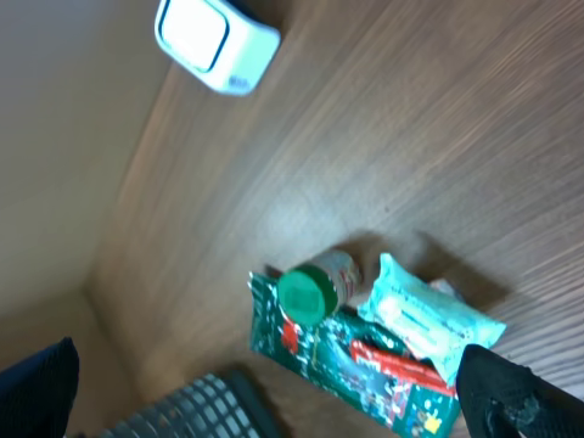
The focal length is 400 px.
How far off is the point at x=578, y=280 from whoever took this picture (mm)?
345mm

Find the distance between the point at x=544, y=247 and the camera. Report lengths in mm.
354mm

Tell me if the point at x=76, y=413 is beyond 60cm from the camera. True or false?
True

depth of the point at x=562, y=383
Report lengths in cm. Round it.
37cm

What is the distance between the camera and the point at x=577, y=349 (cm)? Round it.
36cm

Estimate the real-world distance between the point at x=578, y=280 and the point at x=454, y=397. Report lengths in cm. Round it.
17cm

